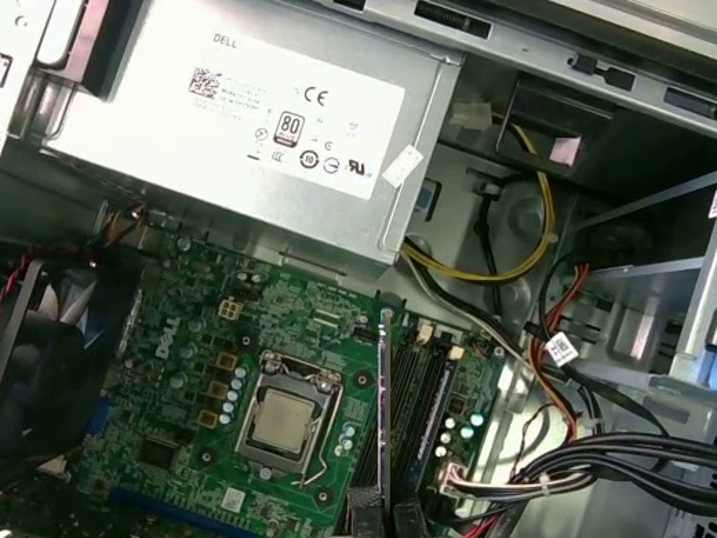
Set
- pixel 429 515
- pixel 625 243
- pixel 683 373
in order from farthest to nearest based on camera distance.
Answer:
1. pixel 429 515
2. pixel 625 243
3. pixel 683 373

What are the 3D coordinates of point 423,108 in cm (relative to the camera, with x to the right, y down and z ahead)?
(2.3, -5.7, 19.9)

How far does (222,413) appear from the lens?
32.6cm

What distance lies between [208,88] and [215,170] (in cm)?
3.0

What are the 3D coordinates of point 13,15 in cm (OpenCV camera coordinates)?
(-11.6, -8.5, 18.5)

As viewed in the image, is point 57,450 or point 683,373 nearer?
point 683,373

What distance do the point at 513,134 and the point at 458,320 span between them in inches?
6.12

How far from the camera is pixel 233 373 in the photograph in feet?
1.07

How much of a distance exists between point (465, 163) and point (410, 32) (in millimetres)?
166

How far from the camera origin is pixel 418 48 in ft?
0.66

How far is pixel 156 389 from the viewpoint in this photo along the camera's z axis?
0.33 meters

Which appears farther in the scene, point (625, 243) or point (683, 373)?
point (625, 243)

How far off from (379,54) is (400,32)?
1.1 centimetres

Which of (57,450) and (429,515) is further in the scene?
(429,515)

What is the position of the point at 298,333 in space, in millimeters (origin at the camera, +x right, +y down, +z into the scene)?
(-37, 39, 332)

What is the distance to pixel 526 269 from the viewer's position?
1.004 ft

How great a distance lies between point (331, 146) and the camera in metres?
0.20

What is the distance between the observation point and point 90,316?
25.8cm

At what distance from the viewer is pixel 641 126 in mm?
208

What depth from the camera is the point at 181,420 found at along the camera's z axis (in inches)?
12.85

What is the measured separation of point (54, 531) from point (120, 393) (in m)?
0.09

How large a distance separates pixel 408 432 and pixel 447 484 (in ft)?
0.12

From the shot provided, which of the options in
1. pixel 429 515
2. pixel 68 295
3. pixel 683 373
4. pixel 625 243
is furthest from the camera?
pixel 429 515
